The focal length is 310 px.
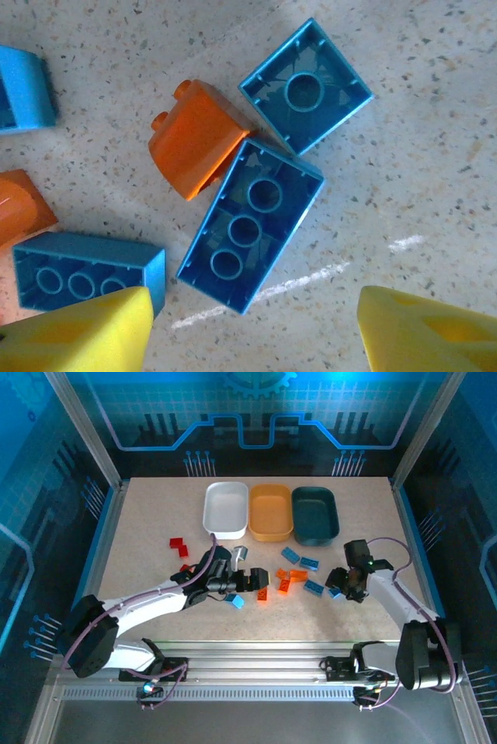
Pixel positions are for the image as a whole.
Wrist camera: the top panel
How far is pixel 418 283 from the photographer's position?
131mm

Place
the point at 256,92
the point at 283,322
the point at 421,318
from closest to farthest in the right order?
the point at 421,318
the point at 256,92
the point at 283,322

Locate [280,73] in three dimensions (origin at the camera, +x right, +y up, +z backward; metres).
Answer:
(0.011, 0.042, -0.109)

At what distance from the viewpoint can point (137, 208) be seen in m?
0.14

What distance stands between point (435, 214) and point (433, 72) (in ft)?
0.18

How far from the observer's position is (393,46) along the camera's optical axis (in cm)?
11.1

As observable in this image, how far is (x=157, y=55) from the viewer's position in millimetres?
126

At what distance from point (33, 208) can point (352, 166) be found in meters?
0.15

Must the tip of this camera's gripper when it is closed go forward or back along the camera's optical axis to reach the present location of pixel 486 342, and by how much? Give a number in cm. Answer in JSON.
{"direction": "back", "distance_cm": 3.3}

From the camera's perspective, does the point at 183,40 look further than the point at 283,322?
No

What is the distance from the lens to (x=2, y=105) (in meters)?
0.12

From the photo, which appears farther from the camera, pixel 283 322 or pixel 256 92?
pixel 283 322

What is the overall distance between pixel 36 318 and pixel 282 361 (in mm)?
119

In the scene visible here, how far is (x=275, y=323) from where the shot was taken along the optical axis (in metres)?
0.15

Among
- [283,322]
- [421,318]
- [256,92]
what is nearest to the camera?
[421,318]

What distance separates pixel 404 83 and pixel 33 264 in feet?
0.58

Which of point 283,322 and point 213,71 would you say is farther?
point 283,322

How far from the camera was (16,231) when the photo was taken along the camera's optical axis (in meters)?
0.14

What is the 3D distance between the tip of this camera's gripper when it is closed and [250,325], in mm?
65

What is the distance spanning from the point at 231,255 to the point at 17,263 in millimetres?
97

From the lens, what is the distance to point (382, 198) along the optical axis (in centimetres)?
12.5

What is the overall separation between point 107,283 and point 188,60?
0.333 feet

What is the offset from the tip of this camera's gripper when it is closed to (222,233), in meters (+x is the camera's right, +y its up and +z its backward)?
(-0.013, 0.016, -0.034)

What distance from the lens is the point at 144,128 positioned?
135 millimetres

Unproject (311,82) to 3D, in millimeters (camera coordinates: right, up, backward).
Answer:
(21, 36, -102)

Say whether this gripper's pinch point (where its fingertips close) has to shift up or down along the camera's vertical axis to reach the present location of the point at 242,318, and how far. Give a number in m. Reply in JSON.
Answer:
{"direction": "down", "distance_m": 0.029}

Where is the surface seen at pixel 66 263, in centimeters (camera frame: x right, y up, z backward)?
(-8.4, -3.4, -13.7)
